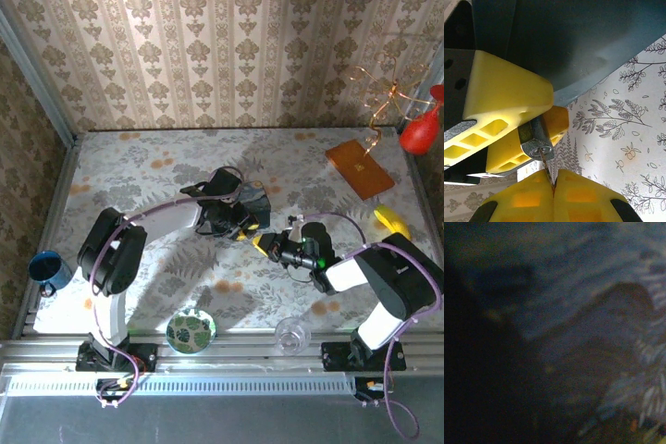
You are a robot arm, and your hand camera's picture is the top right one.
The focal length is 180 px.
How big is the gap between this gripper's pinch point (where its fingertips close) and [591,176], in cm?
10.7

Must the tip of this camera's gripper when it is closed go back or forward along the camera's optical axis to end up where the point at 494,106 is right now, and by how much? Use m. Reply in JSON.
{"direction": "back", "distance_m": 0.021}

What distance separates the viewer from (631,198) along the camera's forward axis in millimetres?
137

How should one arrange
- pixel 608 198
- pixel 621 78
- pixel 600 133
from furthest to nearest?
1. pixel 600 133
2. pixel 621 78
3. pixel 608 198

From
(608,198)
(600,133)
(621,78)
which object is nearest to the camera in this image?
(608,198)

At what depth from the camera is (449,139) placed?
0.07 meters

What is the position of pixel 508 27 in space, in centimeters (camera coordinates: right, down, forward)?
(-2.1, -3.7, 8.0)

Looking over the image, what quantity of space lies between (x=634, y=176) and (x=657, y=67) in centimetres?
7.9

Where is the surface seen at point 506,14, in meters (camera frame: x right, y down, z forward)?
(-0.020, -0.041, 0.075)

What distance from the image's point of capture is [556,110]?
0.11 m

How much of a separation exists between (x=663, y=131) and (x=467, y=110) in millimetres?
108

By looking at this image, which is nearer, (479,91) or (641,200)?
(479,91)

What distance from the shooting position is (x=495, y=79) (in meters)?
0.08

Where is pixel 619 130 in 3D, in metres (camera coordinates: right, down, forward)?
(0.052, 0.015, 0.145)

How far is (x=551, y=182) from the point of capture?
76 mm

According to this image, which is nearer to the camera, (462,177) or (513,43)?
(513,43)

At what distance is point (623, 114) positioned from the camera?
0.462 feet

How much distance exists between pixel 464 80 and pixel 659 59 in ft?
0.36

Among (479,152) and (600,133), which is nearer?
(479,152)

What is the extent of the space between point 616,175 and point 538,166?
250 millimetres

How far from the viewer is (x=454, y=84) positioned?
0.08 metres

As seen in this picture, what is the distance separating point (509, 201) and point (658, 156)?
0.10m

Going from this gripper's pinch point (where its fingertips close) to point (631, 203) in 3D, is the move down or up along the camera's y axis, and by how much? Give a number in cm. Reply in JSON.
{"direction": "down", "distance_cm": 3.4}

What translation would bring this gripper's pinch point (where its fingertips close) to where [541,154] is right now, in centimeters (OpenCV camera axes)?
(-0.6, -1.2, 0.5)

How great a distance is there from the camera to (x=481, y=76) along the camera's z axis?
76 millimetres

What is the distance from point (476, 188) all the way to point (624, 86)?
2.352ft

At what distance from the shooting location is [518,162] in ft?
0.40
